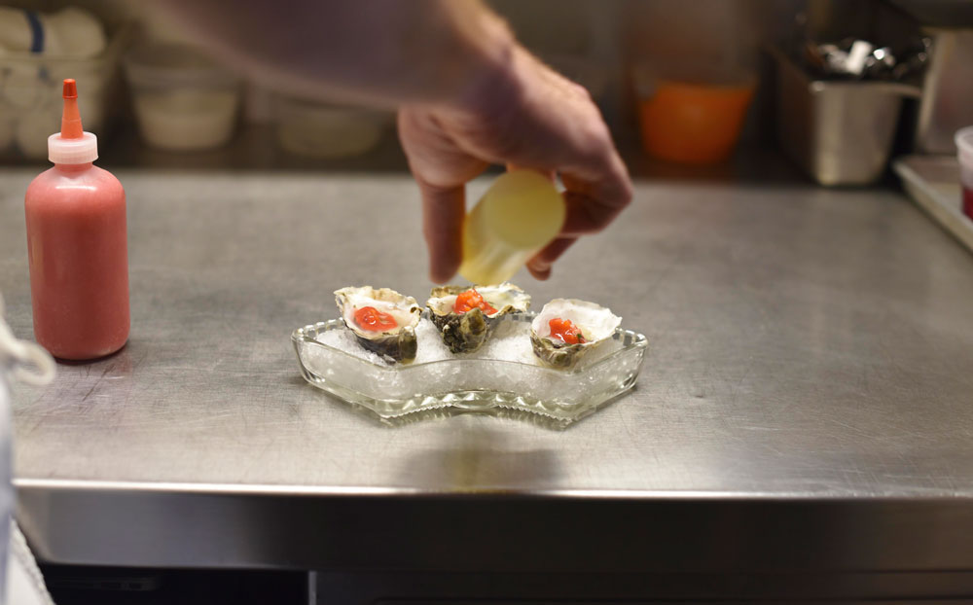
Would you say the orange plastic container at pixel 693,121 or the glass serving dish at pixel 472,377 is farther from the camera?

The orange plastic container.

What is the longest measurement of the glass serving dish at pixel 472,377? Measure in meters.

0.217m.

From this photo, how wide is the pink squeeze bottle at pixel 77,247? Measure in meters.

0.064m.

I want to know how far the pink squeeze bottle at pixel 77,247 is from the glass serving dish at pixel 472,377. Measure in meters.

0.273m.

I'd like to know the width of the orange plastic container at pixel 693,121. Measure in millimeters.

108mm.

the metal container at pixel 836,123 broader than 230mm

No.

